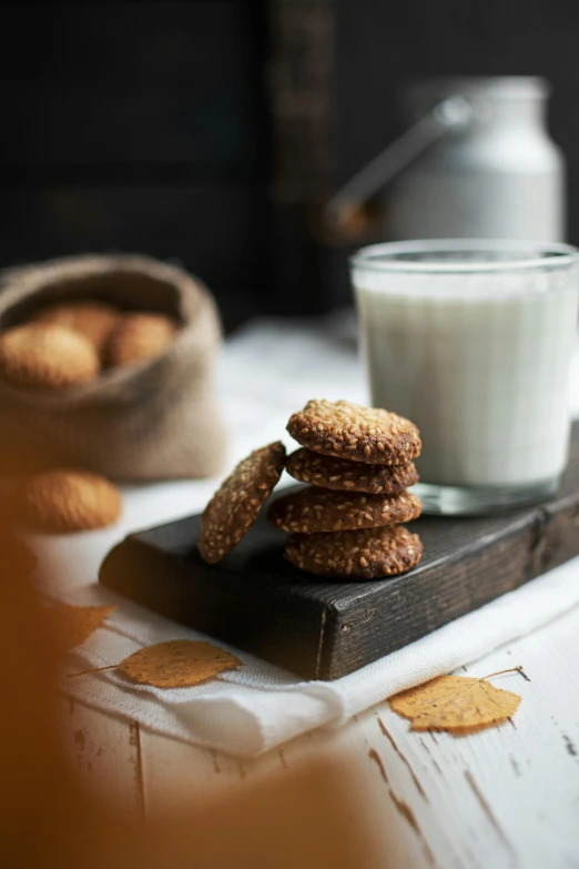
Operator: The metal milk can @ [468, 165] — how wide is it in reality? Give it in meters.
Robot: Roughly 0.123 m.
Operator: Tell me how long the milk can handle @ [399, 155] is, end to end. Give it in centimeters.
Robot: I'd guess 14.7 cm.
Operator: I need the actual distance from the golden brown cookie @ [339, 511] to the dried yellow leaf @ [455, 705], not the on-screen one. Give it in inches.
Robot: Just about 3.2 in.
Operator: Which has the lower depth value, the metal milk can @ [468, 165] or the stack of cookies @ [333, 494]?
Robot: It's the stack of cookies.
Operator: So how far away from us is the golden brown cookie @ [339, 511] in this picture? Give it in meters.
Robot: 0.563 m.
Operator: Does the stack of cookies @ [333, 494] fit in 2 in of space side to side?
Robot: no
